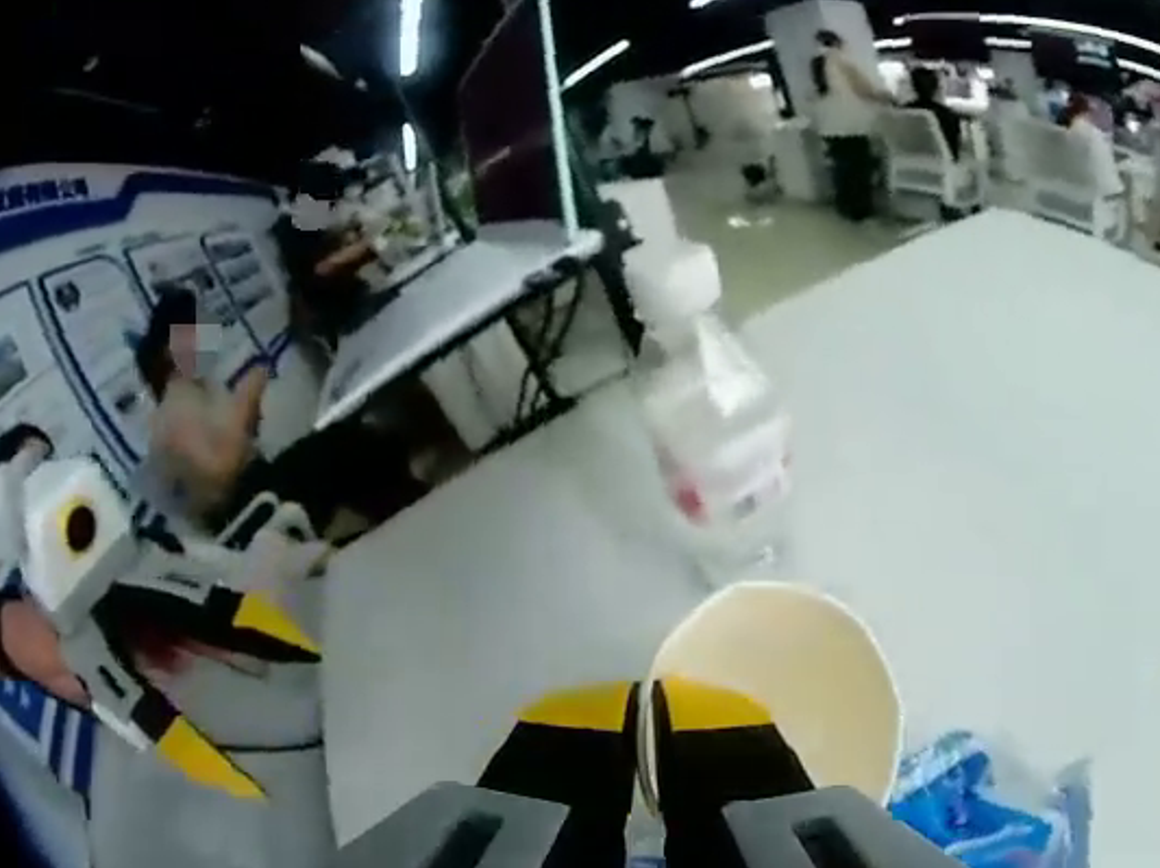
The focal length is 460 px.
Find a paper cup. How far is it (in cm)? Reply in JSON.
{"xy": [775, 642], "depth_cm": 10.5}
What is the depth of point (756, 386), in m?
0.166
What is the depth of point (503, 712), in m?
0.221
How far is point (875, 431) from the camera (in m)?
0.294
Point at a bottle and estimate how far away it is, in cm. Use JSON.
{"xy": [717, 425], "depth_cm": 16.2}
